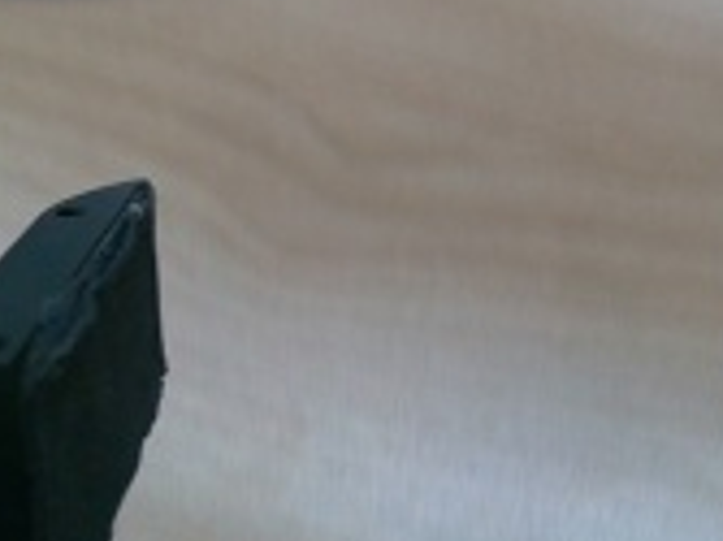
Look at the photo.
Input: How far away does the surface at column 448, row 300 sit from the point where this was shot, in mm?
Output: 169 millimetres
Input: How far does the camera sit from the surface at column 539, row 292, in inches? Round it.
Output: 7 inches
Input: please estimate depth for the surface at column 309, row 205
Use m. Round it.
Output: 0.18 metres
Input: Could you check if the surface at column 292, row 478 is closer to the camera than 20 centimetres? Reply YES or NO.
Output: YES
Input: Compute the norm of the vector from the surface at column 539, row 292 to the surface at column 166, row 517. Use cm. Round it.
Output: 7 centimetres
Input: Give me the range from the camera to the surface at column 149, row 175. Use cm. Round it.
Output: 18 centimetres
